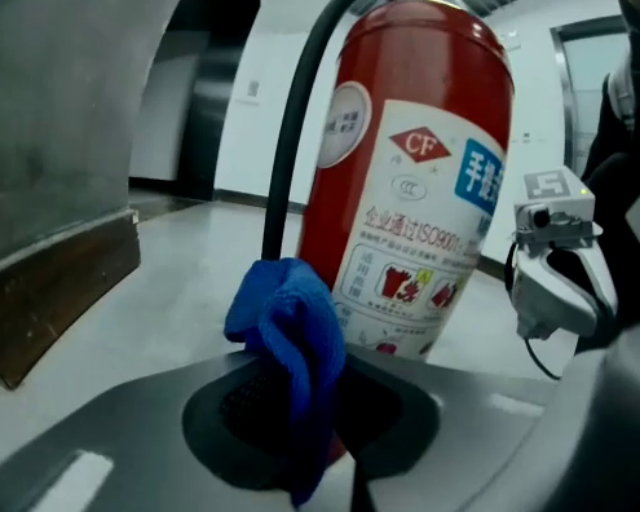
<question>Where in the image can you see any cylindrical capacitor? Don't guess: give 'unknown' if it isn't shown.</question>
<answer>unknown</answer>
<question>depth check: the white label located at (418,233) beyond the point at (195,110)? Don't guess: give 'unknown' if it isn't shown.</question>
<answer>no</answer>
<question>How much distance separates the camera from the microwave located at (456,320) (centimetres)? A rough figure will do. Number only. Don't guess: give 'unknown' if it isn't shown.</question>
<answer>unknown</answer>
